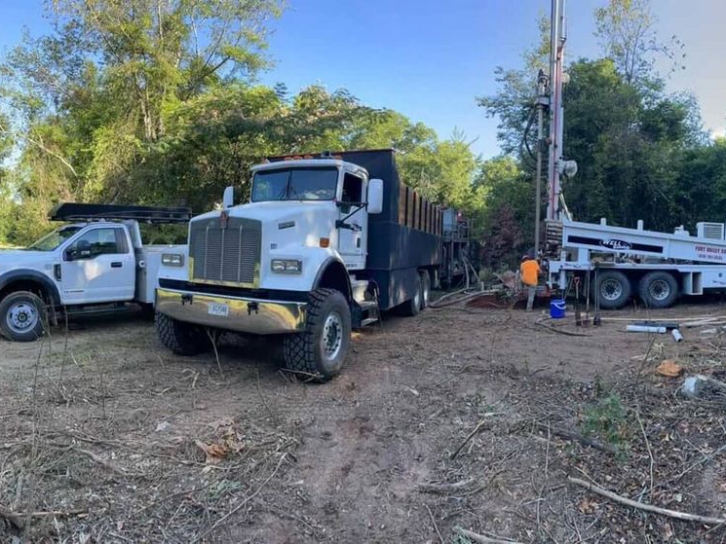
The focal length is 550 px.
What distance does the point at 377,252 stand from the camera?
814cm

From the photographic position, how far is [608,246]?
445 inches

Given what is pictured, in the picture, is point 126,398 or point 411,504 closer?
point 411,504

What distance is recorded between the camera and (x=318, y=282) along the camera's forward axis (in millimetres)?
5841

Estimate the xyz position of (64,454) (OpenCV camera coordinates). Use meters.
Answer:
(-2.01, 1.25, 4.10)

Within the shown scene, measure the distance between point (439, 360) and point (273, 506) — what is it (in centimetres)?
343

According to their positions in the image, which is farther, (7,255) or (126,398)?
(7,255)

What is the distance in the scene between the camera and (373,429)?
14.8 ft

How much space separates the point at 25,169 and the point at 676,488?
80.6 feet

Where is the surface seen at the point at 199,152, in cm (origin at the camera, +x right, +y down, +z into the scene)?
(-426, -319, 1540)

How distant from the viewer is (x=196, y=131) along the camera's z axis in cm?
1487

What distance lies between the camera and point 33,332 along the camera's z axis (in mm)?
8478

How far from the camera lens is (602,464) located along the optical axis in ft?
11.5

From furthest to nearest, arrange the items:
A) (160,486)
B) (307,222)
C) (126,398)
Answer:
(307,222) > (126,398) > (160,486)

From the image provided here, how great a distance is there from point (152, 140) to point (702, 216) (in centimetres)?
1767

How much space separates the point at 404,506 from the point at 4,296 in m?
7.29

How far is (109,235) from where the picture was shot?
9.34 m

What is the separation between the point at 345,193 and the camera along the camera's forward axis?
7.36 meters

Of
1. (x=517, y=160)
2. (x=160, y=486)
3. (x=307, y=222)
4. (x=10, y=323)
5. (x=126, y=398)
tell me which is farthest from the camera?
(x=517, y=160)

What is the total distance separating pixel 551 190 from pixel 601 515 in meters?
9.86

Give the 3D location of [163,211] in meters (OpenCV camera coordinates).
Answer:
(-3.32, -1.03, 9.90)

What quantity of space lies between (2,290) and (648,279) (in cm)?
1158

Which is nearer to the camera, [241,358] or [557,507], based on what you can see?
[557,507]
